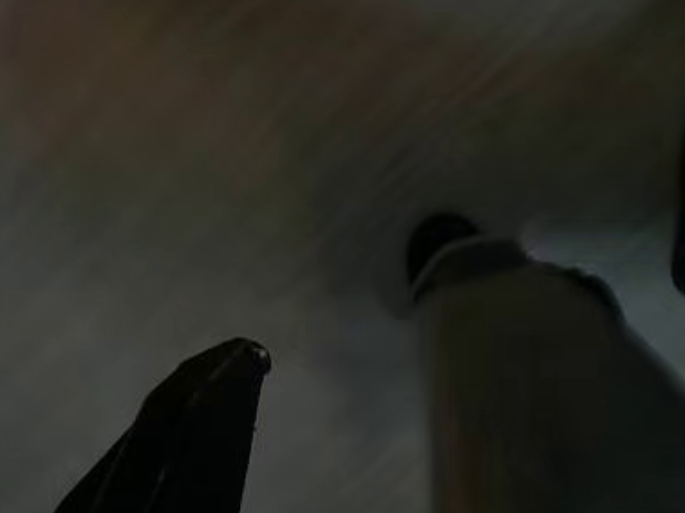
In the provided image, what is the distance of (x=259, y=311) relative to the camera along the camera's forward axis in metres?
0.575

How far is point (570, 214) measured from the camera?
1.805 feet

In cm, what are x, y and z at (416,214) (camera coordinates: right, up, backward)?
(5.6, 3.2, -55.7)

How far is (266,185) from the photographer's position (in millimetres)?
564

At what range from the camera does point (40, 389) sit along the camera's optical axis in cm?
60.4

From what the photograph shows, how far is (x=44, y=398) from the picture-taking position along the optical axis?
23.83 inches

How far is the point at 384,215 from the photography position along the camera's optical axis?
55.8cm

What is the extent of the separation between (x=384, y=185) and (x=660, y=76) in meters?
0.224

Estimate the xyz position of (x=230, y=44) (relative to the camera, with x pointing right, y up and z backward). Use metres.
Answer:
(-0.080, 0.154, -0.557)

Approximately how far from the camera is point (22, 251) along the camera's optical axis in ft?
1.938

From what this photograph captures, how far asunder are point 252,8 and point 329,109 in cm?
9.0

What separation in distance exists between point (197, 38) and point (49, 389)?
0.293 metres

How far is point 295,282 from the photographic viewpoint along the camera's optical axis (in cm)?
56.8

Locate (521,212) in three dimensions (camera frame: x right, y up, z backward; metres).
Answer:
(0.135, 0.034, -0.551)

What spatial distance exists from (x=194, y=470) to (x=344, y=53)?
1.635 feet

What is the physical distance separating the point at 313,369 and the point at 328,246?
9.7 centimetres

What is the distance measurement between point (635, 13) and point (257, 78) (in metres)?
0.282

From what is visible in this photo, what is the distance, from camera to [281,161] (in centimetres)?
56.1
